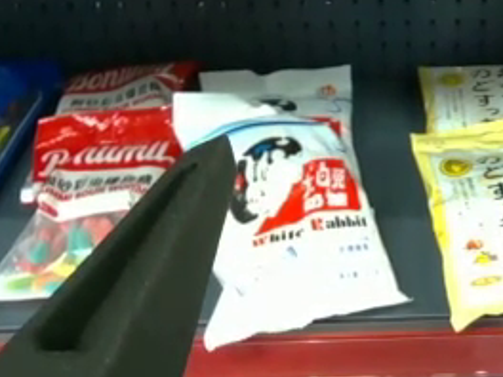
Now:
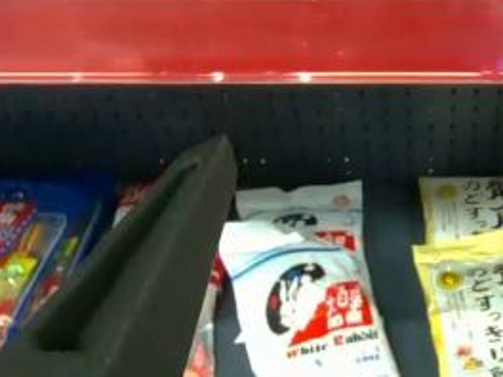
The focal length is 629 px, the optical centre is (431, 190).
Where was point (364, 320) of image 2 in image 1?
[350, 204]
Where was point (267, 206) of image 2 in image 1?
[237, 92]
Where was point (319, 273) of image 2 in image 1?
[294, 148]
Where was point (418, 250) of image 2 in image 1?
[417, 139]
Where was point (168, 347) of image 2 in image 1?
on the gripper
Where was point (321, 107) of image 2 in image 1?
out of view
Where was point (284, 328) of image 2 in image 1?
[251, 215]
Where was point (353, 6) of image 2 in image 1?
out of view
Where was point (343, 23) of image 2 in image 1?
out of view
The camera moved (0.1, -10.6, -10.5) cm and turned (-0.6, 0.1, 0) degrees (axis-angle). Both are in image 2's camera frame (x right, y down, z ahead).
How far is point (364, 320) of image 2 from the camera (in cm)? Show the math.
Match in image 1: (350, 204)
Lens distortion: small
With the camera's turn undone = (350, 204) rotated by (0.6, -0.1, 0) degrees = (349, 197)
Disparity in y = 197 - 320 = -123 px
Pixels from centre = 197 - 190 = 7 px
Depth = (focal length * move down - pixels from centre * move ahead) / disparity = (629 * (-10.6) - 7 * (-10.5)) / (-123) = (-6667.4 - (-73.5)) / (-123) = -6593.9 / (-123) = 53.6 cm
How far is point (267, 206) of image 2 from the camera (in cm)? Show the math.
Match in image 1: (237, 92)
Lens distortion: small
With the camera's turn undone = (237, 92) rotated by (0.6, -0.1, 0) degrees = (235, 85)
Disparity in y = 85 - 206 = -121 px
Pixels from centre = 85 - 190 = -105 px
Depth = (focal length * move down - pixels from centre * move ahead) / disparity = (629 * (-10.6) - (-105) * (-10.5)) / (-121) = (-6667.4 - 1102.5) / (-121) = -7769.9 / (-121) = 64.2 cm
